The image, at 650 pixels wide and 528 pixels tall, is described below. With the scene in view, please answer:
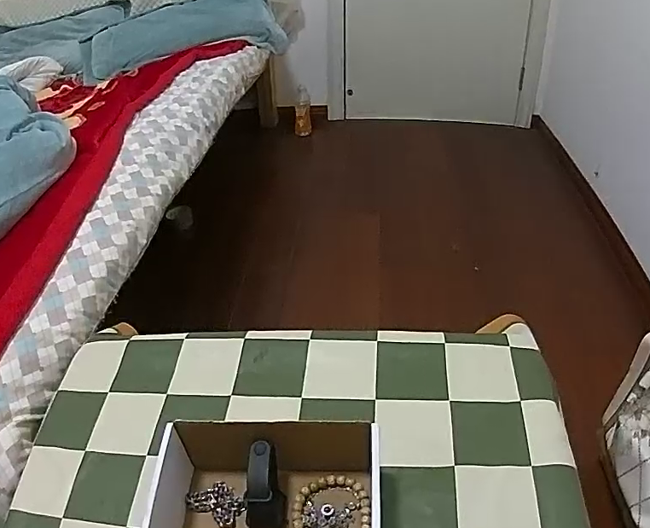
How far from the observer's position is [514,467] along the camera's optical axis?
0.435m

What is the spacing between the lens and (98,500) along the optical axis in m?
0.437

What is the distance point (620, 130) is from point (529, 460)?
4.502 feet

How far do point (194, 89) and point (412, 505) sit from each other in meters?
1.275

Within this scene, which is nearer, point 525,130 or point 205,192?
point 205,192

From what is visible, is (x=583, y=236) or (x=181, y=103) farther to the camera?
(x=583, y=236)

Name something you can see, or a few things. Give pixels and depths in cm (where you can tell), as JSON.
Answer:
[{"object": "black watch", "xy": [263, 492], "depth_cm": 38.7}, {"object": "wooden bead bracelet", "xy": [330, 519]}, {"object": "small white cardboard box", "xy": [167, 501], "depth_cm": 38.6}, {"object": "silver chain", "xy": [217, 498]}]

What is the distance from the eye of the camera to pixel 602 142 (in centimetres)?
157.6

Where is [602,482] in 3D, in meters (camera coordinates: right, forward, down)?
(0.543, 0.860, 0.411)

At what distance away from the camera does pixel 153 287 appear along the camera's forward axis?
56.85 inches

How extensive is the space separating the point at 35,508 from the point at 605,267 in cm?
153.7

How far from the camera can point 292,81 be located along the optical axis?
2.294 m

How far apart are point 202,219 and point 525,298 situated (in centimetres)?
104.4

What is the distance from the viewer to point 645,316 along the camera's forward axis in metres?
1.247

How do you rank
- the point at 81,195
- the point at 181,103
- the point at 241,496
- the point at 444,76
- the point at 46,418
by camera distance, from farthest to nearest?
the point at 444,76 → the point at 181,103 → the point at 81,195 → the point at 46,418 → the point at 241,496

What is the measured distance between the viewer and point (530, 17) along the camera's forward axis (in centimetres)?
200.1

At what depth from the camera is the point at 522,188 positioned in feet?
5.997

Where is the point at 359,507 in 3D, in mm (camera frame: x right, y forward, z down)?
(27, 414, 206)
